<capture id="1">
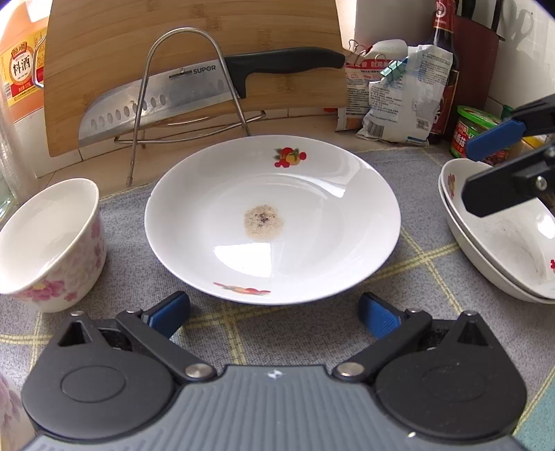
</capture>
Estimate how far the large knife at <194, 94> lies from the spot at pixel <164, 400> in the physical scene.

Best guess: 24.8 cm.

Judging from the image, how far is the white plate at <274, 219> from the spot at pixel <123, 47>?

Somewhere around 23.7 cm.

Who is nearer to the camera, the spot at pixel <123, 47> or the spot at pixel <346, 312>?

The spot at pixel <346, 312> is closer.

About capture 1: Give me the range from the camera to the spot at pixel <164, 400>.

It's roughly 4.4 cm from the lens.

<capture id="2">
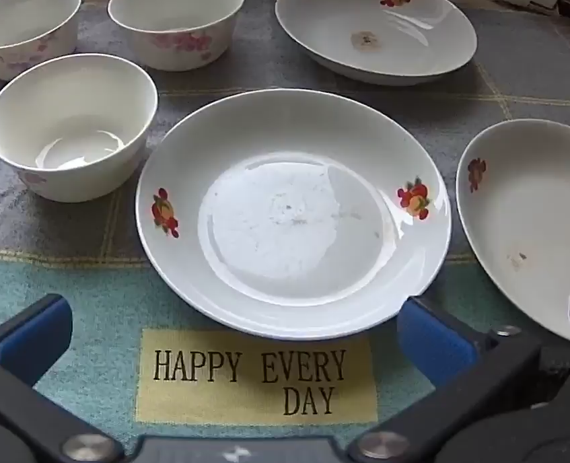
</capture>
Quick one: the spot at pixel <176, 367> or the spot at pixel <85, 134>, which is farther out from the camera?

The spot at pixel <85, 134>, by depth.

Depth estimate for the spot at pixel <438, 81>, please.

39.8 cm from the camera.

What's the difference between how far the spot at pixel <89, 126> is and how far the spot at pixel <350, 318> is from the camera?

7.2 cm farther.

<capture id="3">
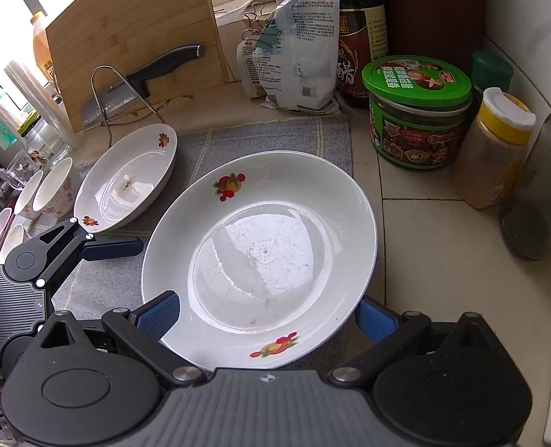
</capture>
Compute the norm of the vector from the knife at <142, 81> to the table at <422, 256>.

roughly 39.3 cm

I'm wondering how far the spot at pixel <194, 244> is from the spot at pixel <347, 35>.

I get 24.4 cm.

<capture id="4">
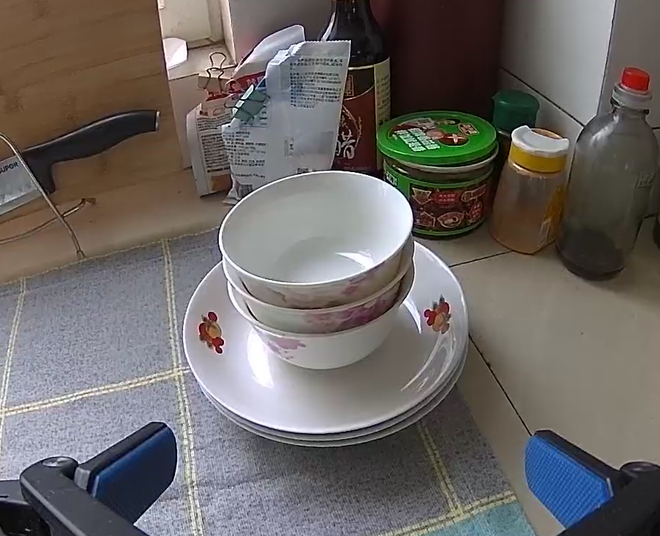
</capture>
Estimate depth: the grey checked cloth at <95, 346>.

Estimated at 39.0 cm.

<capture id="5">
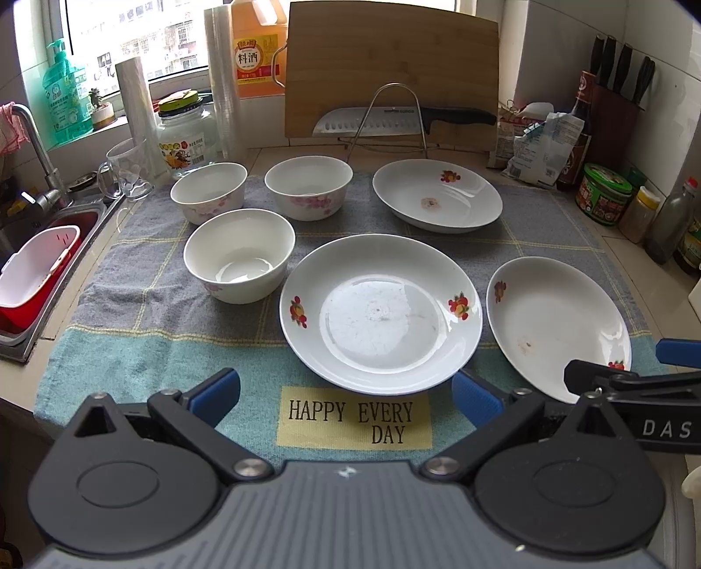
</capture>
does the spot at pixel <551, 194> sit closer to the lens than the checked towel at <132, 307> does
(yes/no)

no

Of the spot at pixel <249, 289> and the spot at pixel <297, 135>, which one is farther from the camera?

The spot at pixel <297, 135>, I'd say.

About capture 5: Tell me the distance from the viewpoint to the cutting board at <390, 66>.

Depth: 41.5 cm.

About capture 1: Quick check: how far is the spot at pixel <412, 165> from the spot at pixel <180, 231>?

The distance is about 26.2 cm.

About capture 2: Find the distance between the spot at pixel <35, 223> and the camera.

About 28.7 cm.

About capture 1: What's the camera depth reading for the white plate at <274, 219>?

It's about 19.4 cm away.

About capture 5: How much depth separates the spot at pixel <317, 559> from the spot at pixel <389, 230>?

About 35.6 cm further away.

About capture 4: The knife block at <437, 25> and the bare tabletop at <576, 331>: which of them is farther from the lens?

The knife block is farther.

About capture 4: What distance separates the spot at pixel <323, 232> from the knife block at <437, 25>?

Around 24.3 cm, point to point.

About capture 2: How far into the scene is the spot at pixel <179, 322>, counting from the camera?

26.0 cm, roughly.

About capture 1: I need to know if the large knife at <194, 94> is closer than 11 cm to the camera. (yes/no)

no

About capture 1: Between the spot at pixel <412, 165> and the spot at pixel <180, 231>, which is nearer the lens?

I'd say the spot at pixel <180, 231>.

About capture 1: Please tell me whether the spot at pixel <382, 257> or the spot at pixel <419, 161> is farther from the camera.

Probably the spot at pixel <419, 161>.

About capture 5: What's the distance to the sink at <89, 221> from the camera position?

The camera is 44.5 cm from the sink at <89, 221>.

